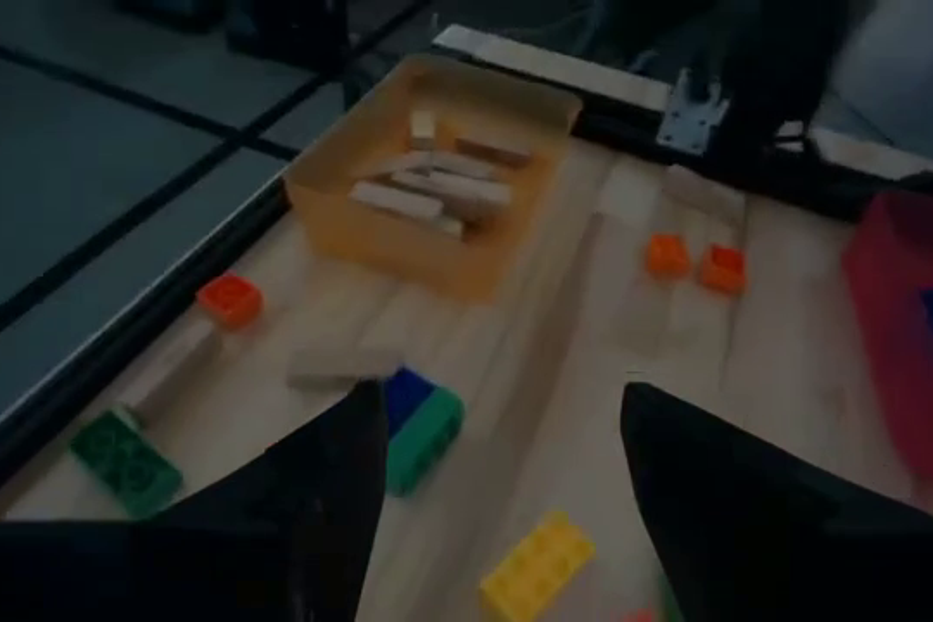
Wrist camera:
Would it be wrong to say the gripper is to the left of the green block located at 140,477 in the wrist camera image?
Answer: yes
If the square blue brick located at 410,387 is to end up where the green block located at 140,477 is now, must it go left or right in the camera view?
Answer: left
If the picture were mirrored vertically, on which side of the plain tan wooden block located at 184,360 would the square blue brick located at 410,387 show up, right or left?
Answer: right
